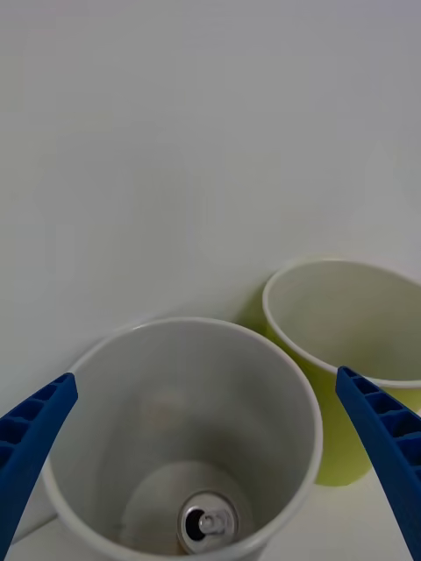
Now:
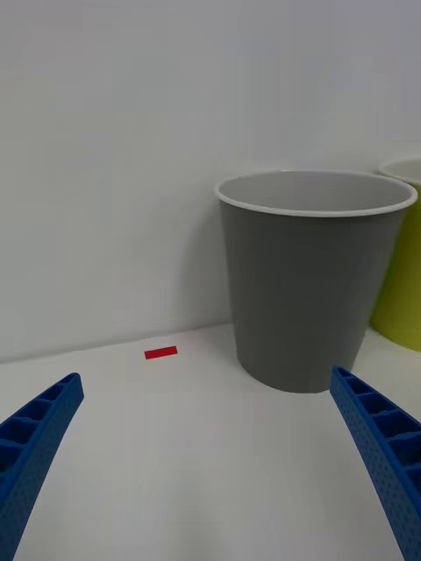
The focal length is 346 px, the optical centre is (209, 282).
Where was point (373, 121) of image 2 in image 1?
[252, 242]
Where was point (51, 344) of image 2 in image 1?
out of view
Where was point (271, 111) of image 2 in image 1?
[119, 265]
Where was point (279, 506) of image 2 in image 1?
out of view
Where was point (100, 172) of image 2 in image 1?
out of view
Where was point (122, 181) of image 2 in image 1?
out of view
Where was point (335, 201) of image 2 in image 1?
[218, 356]
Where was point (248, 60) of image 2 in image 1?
[69, 210]
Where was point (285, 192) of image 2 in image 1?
[154, 351]
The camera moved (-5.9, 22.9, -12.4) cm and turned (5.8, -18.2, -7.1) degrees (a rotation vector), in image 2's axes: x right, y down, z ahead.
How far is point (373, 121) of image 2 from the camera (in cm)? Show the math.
Same point in image 1: (252, 242)
Lens distortion: small
With the camera's turn undone = (252, 242) rotated by (-5.8, 18.2, 7.1) degrees = (375, 289)
Parallax in y = 289 − 121 = 168 px
Pixels from centre = 289 − 282 = 7 px
Depth = (focal length × move down − pixels from centre × move ahead) ÷ parallax = (346 × 22.9 − 7 × (-12.4)) ÷ 168 = (7923.4 − (-86.8)) ÷ 168 = 8010.2 ÷ 168 = 47.7 cm
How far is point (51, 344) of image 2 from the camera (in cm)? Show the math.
Same point in image 1: out of view, so can't triangulate
Estimated depth ≈ 49.0 cm
